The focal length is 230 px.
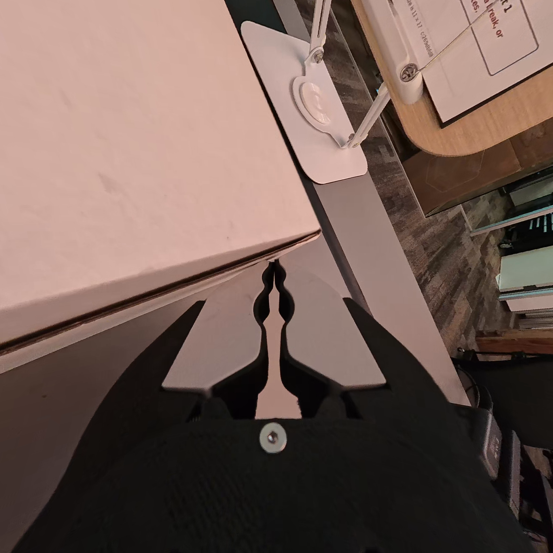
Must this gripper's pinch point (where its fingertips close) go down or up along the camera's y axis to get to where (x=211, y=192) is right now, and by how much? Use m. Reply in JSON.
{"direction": "up", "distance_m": 0.026}

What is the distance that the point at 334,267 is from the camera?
293 mm

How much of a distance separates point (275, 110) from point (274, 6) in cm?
19.8

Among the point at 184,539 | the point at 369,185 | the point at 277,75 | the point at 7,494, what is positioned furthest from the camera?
the point at 369,185

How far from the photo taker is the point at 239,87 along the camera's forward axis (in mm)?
122

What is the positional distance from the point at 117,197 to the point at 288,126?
289mm

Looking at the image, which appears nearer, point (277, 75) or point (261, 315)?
point (261, 315)

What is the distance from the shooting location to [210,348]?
0.075 meters

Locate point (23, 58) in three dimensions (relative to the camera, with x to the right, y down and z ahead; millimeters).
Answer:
(-72, -62, 66)

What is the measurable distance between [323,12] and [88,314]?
41.2cm

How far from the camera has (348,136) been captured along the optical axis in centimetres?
34.4

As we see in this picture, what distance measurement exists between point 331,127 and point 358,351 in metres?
0.374

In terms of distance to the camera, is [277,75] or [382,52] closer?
[382,52]

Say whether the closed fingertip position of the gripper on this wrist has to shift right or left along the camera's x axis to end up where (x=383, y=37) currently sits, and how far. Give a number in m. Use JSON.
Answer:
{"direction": "right", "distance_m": 0.083}

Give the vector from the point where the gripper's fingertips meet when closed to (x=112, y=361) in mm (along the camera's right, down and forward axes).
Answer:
(-105, 62, 5)

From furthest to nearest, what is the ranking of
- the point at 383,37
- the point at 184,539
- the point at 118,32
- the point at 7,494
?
the point at 383,37 > the point at 7,494 > the point at 118,32 > the point at 184,539

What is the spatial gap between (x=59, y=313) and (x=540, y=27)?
30.8cm

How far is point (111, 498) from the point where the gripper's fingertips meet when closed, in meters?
0.117

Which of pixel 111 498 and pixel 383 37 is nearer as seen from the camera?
pixel 111 498

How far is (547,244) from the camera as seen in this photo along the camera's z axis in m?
3.386

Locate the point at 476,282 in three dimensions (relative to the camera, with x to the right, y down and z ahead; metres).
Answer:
(2.397, 0.067, 2.780)

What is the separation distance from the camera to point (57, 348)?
10.8 cm

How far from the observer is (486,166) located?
1878 millimetres

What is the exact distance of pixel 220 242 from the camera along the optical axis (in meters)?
0.091

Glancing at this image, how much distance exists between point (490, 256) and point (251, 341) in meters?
4.568

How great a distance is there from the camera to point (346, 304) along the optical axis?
0.306 feet

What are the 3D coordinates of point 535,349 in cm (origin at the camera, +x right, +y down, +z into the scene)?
(221.3, 62.0, 198.0)
